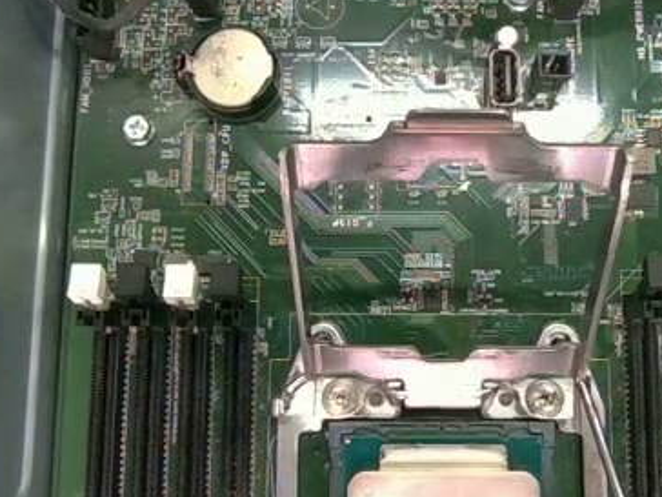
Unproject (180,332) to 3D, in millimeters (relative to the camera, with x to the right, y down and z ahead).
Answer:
(-34, 19, 170)

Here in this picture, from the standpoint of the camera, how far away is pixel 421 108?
0.583ft

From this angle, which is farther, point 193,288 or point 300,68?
point 300,68

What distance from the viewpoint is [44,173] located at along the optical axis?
0.177 meters

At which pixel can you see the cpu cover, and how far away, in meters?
(453, 144), 0.173 meters

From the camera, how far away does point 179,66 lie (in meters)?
0.178

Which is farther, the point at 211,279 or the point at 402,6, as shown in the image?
the point at 402,6

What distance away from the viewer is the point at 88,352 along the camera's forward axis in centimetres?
17.4

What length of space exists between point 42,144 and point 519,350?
0.121 meters

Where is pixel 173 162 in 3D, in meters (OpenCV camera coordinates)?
(-0.038, -0.021, 0.182)

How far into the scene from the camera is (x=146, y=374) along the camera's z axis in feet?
0.563

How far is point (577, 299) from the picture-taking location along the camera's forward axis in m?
0.167

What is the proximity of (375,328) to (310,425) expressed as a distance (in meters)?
0.027

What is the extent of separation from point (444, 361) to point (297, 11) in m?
0.095

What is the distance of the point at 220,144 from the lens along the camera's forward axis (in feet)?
0.596

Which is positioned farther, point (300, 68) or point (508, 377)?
point (300, 68)

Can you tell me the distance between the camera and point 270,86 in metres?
0.177

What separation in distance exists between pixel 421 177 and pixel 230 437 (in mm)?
76
